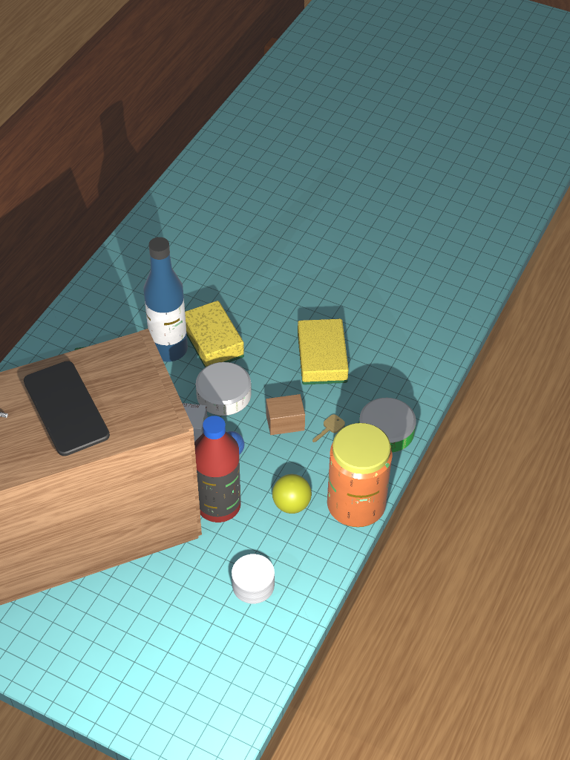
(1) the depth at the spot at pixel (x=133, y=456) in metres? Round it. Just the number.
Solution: 1.6
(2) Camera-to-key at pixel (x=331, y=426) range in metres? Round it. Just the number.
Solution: 1.9
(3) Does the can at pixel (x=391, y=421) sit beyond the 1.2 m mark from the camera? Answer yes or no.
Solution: Yes.
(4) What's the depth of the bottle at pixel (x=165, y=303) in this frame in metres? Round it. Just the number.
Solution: 1.9
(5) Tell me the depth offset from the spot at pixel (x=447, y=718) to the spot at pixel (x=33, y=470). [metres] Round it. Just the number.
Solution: -0.8
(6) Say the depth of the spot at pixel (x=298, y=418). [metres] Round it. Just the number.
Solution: 1.9
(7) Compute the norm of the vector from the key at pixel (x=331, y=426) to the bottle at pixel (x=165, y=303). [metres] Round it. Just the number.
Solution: 0.3
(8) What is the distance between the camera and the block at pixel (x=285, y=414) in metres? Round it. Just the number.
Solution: 1.9
